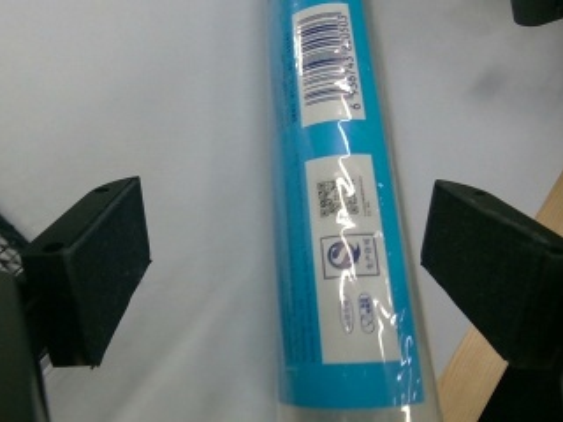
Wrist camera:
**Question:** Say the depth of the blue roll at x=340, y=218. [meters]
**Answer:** approx. 0.144 m

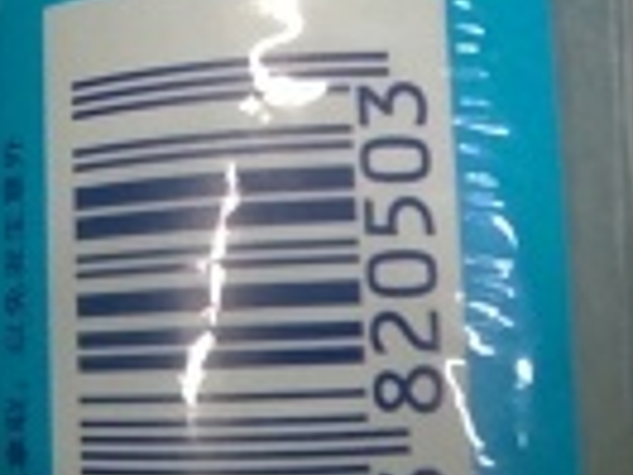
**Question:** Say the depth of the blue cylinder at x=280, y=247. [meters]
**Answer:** approx. 0.068 m

